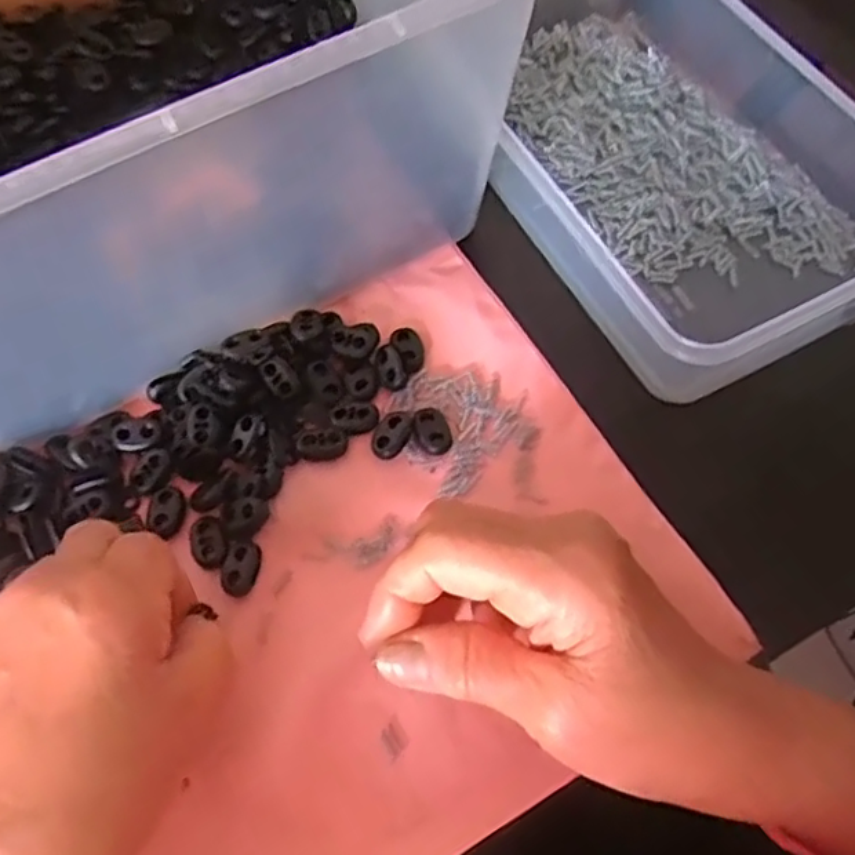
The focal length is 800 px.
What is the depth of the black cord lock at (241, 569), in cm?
31.7
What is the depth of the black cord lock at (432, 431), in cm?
33.9
